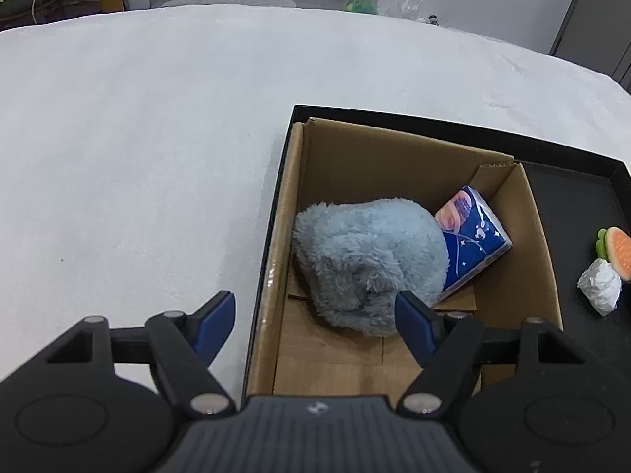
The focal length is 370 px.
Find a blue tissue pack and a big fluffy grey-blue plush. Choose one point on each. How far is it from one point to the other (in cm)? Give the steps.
Blue tissue pack: at (477, 242), depth ≈ 21.0 cm
Big fluffy grey-blue plush: at (365, 262), depth ≈ 17.8 cm
Difference in the image plane ≈ 7.6 cm
Depth difference = 21.0 - 17.8 = 3.2 cm
Total distance = √(difference in the image plane² + depth difference²) = √(7.6² + 3.2²) = 8.2 cm
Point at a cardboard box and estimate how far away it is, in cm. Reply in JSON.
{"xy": [418, 159], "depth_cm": 22.5}
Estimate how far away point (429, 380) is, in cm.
6.7
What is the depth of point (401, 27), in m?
0.539
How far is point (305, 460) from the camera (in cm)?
4.6
